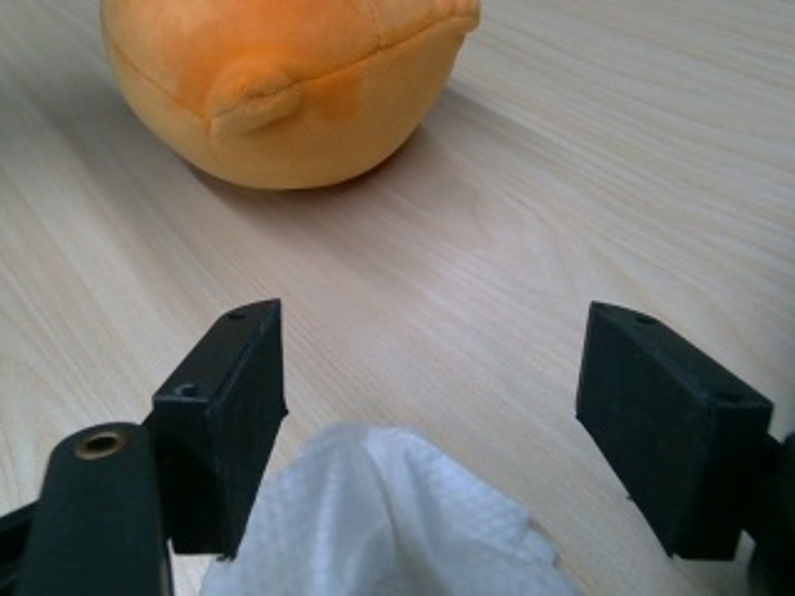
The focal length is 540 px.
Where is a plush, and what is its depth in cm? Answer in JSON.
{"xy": [281, 88], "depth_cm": 16.4}
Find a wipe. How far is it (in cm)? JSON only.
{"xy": [378, 522], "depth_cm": 13.6}
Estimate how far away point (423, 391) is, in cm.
17.2
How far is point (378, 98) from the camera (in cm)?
18.2
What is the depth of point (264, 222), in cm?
22.7
